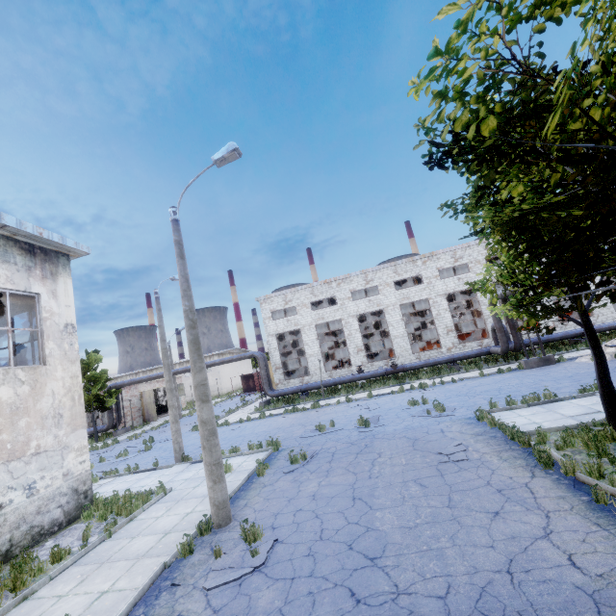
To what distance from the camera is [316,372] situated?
32438 millimetres

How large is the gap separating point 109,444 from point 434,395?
26.0m

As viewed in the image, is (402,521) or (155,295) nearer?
(402,521)

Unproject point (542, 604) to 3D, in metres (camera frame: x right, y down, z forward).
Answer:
(3.03, 3.84, 3.98)

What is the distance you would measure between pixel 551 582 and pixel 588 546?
3.53ft

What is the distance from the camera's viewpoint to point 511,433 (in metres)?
9.20

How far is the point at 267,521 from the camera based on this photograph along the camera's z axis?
7672 millimetres

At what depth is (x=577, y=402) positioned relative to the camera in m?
11.3

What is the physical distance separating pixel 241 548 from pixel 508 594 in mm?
5090

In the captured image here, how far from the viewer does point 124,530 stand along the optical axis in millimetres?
8914

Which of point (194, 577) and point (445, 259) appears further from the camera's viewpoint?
point (445, 259)

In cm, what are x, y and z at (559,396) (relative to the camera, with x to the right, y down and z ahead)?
(1033, 361, 1264)

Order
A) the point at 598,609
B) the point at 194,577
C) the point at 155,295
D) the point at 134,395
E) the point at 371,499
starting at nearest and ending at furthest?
the point at 598,609 < the point at 194,577 < the point at 371,499 < the point at 155,295 < the point at 134,395

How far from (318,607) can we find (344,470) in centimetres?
526

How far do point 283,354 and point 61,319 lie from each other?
27.4 m

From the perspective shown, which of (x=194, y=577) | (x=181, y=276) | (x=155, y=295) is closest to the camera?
(x=194, y=577)

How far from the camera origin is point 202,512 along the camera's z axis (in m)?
8.99

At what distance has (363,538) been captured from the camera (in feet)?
20.2

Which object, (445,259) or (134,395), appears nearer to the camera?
(445,259)

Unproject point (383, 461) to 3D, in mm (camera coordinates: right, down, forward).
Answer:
(2413, 4903, 9836)

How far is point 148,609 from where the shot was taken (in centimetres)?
546

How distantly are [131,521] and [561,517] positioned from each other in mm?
11111

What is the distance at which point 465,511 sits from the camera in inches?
248
